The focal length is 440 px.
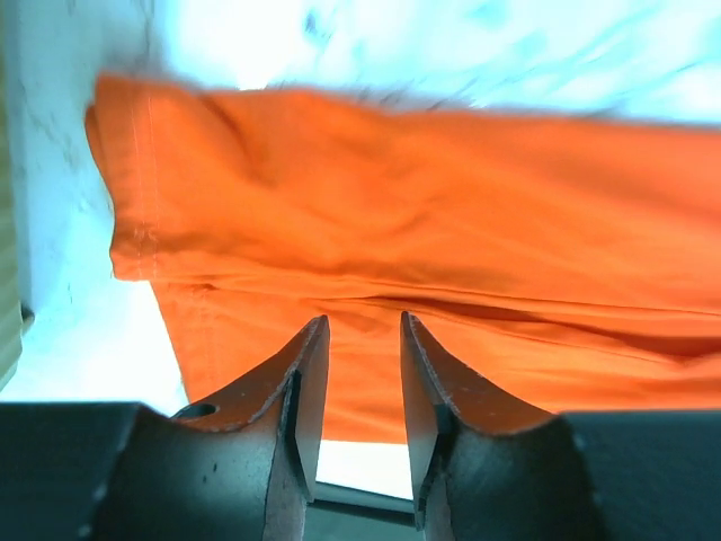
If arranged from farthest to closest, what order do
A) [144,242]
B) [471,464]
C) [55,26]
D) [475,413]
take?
[144,242] → [55,26] → [475,413] → [471,464]

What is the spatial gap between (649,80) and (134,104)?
0.668ft

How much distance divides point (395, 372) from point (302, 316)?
68 mm

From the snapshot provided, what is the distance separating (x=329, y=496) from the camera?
341 millimetres

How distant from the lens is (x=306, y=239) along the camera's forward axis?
0.683 feet

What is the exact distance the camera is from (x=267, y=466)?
0.064 meters

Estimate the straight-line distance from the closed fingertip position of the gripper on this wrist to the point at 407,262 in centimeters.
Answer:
7.5

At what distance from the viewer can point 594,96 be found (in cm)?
17.5

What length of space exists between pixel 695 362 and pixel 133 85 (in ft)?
1.020

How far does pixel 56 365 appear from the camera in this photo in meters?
0.258

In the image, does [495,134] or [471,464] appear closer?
[471,464]

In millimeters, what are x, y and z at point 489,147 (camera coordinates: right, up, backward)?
(52, 53, -186)

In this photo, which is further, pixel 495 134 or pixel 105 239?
pixel 105 239

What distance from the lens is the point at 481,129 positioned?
18.2cm

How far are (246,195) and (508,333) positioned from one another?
15.3 centimetres

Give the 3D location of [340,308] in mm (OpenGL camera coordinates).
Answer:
(-14, -19, -232)

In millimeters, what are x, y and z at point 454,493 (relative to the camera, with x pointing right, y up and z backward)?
(13, -32, -63)

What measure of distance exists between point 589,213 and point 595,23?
8.0cm

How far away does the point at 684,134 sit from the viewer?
184mm

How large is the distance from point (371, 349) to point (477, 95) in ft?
0.462

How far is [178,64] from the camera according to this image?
0.168 meters

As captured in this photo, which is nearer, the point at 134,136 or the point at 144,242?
the point at 134,136

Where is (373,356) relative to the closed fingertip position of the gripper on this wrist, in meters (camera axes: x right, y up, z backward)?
(0.005, -0.029, -0.102)

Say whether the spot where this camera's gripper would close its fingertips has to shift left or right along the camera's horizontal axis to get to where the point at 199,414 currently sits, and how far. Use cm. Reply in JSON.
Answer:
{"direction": "left", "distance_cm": 2.5}

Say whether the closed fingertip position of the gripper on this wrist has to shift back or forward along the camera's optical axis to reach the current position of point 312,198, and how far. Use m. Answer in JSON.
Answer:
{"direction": "forward", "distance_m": 0.047}

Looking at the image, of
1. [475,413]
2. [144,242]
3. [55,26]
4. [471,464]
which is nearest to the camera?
[471,464]

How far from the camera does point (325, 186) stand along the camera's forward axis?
193 mm
